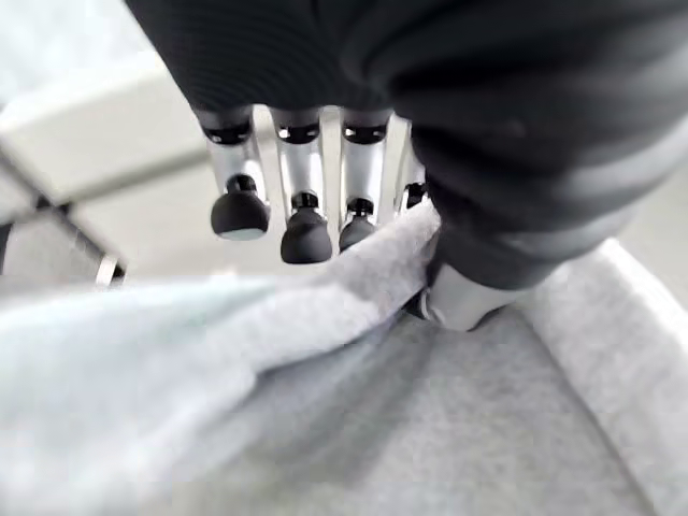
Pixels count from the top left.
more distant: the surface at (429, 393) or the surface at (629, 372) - the surface at (429, 393)
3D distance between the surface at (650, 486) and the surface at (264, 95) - 13.4 cm
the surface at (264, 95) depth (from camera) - 8.7 cm
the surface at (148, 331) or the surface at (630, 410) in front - the surface at (630, 410)
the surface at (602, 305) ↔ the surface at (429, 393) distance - 5.4 cm
